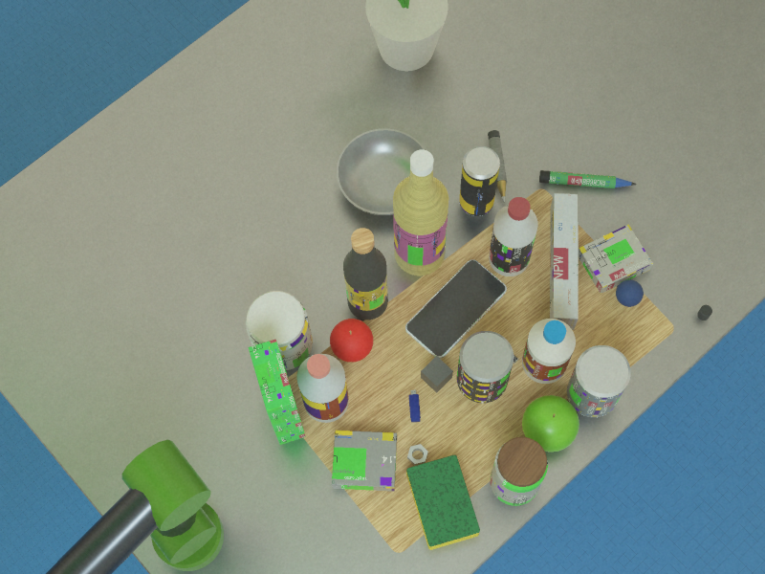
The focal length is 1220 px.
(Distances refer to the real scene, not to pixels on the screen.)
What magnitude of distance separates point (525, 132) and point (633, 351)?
38.7cm

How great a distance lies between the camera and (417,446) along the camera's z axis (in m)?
1.72

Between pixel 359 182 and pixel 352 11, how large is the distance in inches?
12.33

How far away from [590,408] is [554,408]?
0.191ft

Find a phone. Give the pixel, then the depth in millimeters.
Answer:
(455, 308), 1794 millimeters

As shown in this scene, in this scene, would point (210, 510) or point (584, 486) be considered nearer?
point (210, 510)

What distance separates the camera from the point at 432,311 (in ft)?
5.88

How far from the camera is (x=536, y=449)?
159.2cm

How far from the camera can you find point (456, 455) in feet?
5.54

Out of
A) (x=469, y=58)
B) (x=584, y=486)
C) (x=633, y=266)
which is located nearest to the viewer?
(x=633, y=266)

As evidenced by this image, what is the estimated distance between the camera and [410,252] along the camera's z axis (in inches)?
68.71

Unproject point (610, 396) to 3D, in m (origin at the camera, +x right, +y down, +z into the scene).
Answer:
(0.306, 0.147, 1.640)

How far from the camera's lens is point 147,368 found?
1.78 m

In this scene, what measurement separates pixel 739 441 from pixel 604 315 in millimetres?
808

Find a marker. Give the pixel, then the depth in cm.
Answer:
(497, 147), 187.8 cm

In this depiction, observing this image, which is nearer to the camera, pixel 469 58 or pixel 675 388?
pixel 469 58

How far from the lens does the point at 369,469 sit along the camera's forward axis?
1.69 m

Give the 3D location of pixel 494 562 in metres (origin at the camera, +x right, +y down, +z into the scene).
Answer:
(0.218, 0.534, 2.372)

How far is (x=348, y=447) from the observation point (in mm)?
1701
